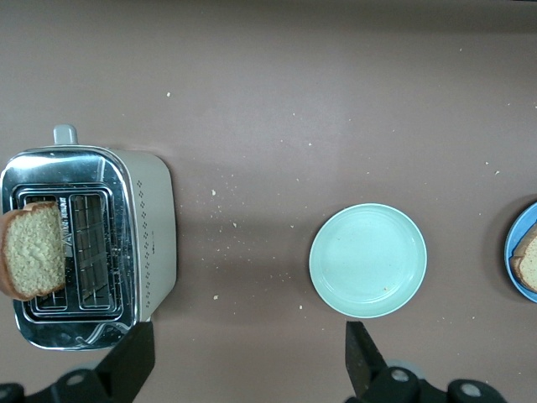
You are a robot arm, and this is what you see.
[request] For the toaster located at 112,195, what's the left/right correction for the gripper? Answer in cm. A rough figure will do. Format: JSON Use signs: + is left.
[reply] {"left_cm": 17}
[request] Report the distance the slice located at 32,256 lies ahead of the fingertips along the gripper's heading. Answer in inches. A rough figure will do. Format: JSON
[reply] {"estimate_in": 8}
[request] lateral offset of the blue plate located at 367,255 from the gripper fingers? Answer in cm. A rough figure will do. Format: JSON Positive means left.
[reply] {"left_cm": -18}
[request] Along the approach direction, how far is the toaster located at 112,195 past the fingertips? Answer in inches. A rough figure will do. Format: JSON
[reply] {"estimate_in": 8}
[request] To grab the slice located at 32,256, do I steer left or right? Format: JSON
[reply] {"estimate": "left"}
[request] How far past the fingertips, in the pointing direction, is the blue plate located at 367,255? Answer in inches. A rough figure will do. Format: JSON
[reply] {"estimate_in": 16}
